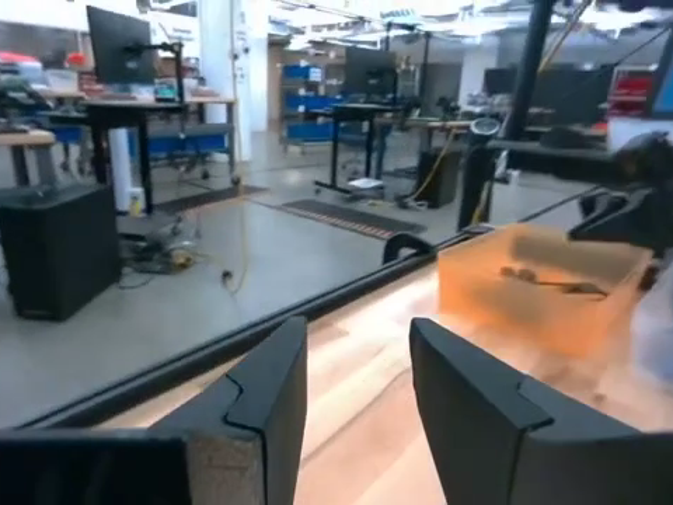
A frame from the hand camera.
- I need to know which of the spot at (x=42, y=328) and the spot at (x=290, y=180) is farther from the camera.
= spot at (x=290, y=180)
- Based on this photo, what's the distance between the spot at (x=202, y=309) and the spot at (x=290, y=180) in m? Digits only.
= 3.48
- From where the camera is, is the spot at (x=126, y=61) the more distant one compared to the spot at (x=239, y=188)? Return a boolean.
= False
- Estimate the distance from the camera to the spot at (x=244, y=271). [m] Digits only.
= 2.94
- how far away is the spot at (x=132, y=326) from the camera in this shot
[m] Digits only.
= 2.20
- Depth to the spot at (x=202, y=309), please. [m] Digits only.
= 2.41
